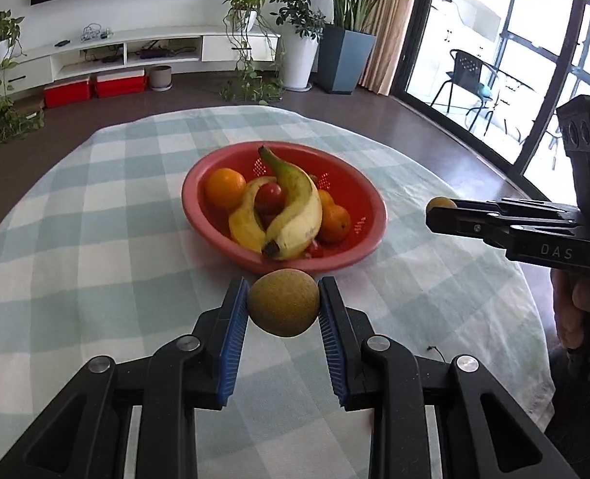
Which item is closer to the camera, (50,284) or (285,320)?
(285,320)

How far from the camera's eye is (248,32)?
1543 mm

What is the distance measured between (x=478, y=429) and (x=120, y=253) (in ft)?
0.952

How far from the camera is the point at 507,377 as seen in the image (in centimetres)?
22.4

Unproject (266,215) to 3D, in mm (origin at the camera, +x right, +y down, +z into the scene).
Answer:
(-27, -23, 288)

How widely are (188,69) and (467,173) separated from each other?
6.862 ft

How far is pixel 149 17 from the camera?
56.32 inches

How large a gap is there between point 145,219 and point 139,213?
0.013 m

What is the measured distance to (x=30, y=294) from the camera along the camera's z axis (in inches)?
7.41

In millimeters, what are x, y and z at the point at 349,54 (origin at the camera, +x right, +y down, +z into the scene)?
(429, -1366, 1897)

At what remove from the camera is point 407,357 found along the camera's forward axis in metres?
0.074

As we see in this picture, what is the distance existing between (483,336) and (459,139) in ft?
7.626

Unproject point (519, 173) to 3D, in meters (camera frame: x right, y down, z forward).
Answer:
(1.638, -0.429, 1.680)

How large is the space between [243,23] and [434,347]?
1.945 meters

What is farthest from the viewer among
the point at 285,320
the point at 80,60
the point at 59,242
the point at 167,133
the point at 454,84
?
the point at 454,84

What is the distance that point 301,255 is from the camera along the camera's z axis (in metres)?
0.223

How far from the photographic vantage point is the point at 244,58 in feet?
5.425

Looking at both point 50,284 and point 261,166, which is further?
point 261,166

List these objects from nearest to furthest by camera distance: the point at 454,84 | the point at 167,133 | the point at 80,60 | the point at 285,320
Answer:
the point at 285,320 → the point at 167,133 → the point at 80,60 → the point at 454,84

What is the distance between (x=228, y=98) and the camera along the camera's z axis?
67.43 inches

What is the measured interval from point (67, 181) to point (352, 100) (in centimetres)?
220.8

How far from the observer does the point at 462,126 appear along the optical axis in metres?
2.096

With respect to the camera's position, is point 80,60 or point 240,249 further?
point 80,60
